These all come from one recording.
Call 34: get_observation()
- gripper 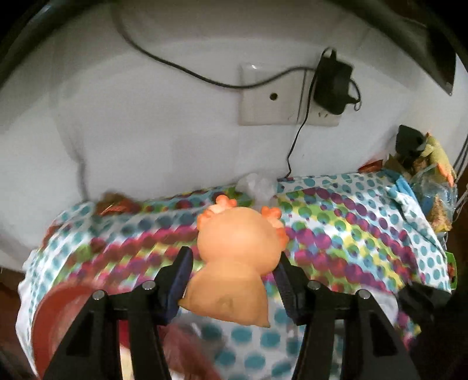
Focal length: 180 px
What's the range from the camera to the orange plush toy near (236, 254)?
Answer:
around 9.3 cm
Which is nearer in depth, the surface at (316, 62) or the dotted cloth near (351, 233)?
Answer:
the surface at (316, 62)
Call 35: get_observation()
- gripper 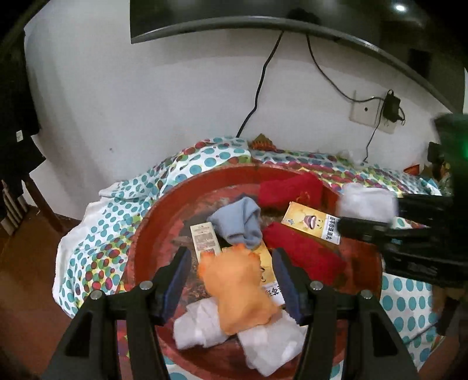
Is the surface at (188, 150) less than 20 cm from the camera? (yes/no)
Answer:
no
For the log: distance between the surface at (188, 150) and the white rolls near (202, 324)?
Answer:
around 36.1 cm
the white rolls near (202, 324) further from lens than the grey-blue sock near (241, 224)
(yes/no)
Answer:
no
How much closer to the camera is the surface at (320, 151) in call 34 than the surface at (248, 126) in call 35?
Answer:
13.8 cm
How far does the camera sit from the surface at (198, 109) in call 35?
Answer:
around 40.8 cm
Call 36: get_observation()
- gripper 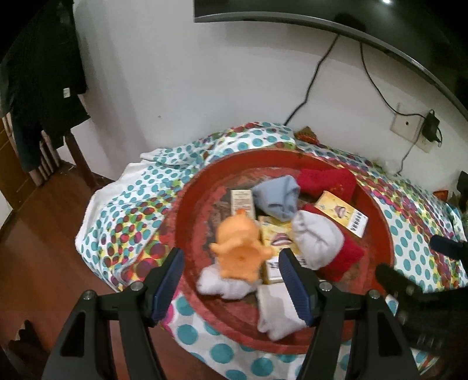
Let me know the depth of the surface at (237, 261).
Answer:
around 15.6 cm
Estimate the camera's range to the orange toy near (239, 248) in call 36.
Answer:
around 15.3 cm
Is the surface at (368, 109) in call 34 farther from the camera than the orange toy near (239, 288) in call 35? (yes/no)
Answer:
yes
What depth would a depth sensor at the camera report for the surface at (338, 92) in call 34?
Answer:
around 15.3 cm
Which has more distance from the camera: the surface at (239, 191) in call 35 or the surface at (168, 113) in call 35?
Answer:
the surface at (168, 113) in call 35
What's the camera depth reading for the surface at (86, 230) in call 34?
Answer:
around 22.3 cm
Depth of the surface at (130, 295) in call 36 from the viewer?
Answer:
around 6.6 cm
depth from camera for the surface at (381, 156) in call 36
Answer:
around 36.3 cm
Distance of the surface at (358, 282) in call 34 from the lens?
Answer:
around 19.6 cm
